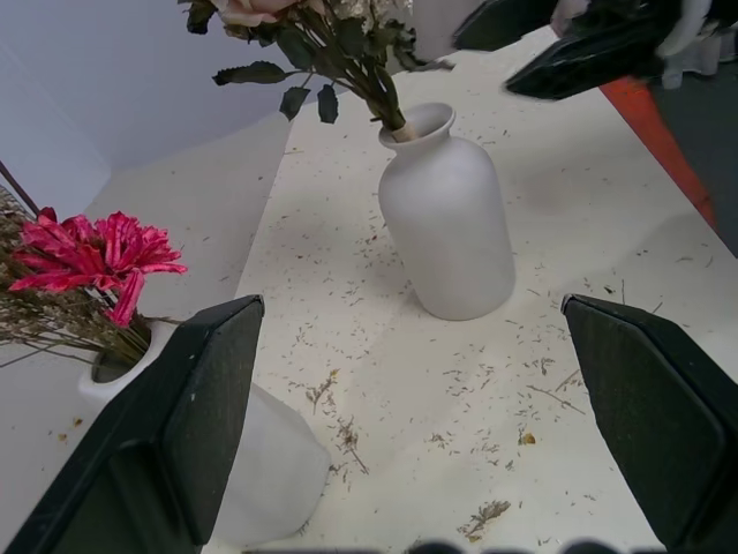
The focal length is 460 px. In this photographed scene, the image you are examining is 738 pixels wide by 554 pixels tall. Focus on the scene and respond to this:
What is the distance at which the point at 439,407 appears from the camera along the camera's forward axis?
0.282 m

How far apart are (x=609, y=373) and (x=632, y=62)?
0.177 meters

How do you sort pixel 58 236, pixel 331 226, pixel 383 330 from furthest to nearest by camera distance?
pixel 331 226
pixel 383 330
pixel 58 236

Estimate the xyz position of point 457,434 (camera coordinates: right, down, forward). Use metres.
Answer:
(0.053, 0.091, 0.266)

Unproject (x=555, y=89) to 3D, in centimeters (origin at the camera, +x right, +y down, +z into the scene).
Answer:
(9.0, -9.1, 21.5)

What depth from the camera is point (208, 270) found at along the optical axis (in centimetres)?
49.5

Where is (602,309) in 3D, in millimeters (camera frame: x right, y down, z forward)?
(46, 6, 88)

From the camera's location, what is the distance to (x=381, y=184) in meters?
0.280

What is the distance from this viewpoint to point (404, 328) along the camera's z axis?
33.8 cm

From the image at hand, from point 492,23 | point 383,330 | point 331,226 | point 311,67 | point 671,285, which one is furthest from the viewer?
point 331,226

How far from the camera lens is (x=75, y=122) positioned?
0.800 meters

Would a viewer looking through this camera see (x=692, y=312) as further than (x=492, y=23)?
Yes

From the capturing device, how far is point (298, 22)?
0.738ft

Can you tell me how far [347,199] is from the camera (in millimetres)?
498

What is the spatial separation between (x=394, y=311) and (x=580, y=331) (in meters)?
0.260

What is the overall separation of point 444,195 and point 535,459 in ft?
0.496

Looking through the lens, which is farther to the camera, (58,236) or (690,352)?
(58,236)

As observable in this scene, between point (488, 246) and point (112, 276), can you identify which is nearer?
point (112, 276)

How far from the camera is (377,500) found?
0.255 metres

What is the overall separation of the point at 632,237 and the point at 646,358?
0.289m

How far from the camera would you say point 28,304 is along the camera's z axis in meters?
0.156

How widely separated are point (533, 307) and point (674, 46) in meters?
0.169

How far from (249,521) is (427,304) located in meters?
0.177
